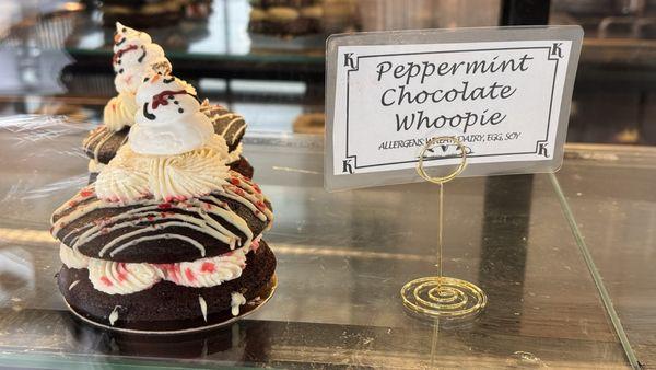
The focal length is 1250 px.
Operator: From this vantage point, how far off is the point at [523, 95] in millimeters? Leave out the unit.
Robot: 512
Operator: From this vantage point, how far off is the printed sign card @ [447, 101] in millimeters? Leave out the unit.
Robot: 502
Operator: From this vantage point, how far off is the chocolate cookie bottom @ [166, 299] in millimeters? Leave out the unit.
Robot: 496
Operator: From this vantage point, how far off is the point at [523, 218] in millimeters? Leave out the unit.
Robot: 607
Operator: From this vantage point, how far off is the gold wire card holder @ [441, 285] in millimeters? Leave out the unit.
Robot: 534
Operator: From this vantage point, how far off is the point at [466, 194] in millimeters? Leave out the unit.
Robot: 641
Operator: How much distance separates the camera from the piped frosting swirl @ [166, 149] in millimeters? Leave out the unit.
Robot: 494
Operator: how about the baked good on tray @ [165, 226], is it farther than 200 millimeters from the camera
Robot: yep
